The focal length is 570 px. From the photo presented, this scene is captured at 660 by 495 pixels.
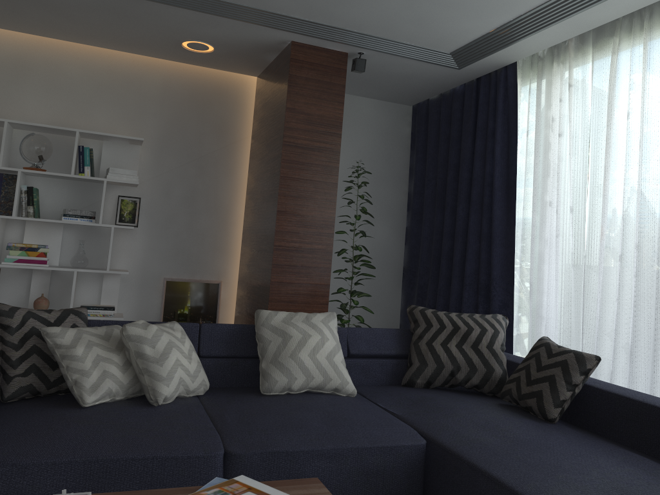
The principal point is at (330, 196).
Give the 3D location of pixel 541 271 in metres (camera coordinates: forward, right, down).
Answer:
(3.95, 1.47, 0.52)

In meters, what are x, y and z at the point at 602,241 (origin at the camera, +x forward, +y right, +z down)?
(3.41, 1.63, 0.27)

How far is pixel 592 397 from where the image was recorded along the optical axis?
2633mm

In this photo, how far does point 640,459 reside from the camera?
217 centimetres

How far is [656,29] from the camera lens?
328cm

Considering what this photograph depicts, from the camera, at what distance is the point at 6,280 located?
14.6 ft

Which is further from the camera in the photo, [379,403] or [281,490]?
[379,403]

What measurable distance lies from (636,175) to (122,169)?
367cm

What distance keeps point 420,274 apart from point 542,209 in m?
1.54

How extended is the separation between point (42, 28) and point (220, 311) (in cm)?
270

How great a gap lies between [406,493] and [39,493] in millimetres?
1318

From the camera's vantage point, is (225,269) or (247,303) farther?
(225,269)

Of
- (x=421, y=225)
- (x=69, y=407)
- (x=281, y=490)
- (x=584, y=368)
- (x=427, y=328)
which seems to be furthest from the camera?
(x=421, y=225)

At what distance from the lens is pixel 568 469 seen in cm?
202

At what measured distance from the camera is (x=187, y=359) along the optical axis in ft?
8.59

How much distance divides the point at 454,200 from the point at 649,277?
1.92 meters

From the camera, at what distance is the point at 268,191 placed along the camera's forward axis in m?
4.35

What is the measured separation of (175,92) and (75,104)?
82cm

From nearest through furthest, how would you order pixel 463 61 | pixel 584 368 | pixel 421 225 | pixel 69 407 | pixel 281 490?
1. pixel 281 490
2. pixel 69 407
3. pixel 584 368
4. pixel 463 61
5. pixel 421 225

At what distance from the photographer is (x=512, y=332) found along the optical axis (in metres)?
4.07

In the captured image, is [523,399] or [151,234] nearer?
[523,399]

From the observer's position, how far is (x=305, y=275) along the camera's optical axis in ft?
13.5

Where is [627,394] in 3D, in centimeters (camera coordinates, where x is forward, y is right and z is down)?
(249, 130, 87)
